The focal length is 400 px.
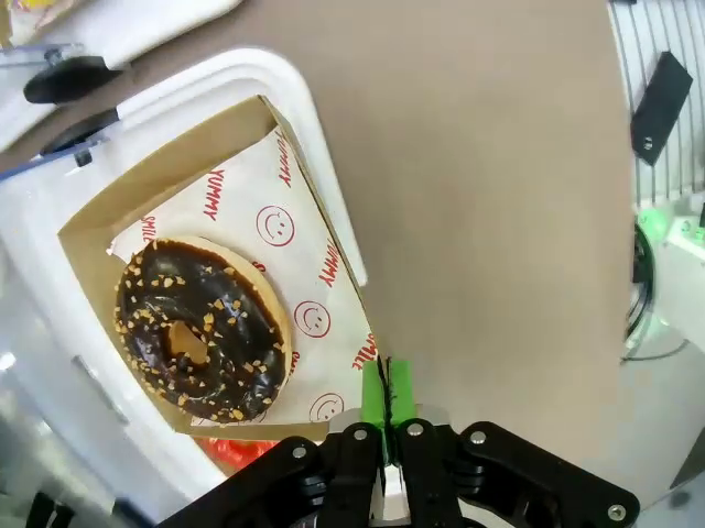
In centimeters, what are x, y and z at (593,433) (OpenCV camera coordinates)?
(31.6, 21.6, 42.3)

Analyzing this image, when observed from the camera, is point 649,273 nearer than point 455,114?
No

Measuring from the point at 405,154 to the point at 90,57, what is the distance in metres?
0.23

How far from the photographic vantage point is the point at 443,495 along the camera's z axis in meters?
0.07

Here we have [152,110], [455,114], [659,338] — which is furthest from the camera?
[659,338]

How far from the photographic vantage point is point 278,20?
226 mm

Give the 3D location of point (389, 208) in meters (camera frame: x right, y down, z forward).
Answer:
(0.028, -0.044, 0.288)

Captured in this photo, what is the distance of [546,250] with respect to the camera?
306 mm

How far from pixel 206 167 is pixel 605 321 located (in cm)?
37.9

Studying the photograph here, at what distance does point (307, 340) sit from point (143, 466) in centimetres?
40.6

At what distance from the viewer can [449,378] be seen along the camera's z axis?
364 mm

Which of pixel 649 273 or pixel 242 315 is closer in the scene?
pixel 242 315

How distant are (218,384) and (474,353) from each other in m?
0.26

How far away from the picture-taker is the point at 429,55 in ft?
0.79

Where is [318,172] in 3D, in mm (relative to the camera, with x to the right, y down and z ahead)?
(-21, -62, 249)

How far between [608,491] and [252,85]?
26.5cm

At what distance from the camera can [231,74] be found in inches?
8.70

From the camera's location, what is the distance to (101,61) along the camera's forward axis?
7.99 inches

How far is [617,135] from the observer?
0.26m

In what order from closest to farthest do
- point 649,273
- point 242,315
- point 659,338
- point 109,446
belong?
1. point 242,315
2. point 109,446
3. point 649,273
4. point 659,338

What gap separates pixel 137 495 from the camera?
0.45 m

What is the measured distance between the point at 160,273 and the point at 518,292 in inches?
11.12

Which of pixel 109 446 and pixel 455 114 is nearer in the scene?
pixel 455 114
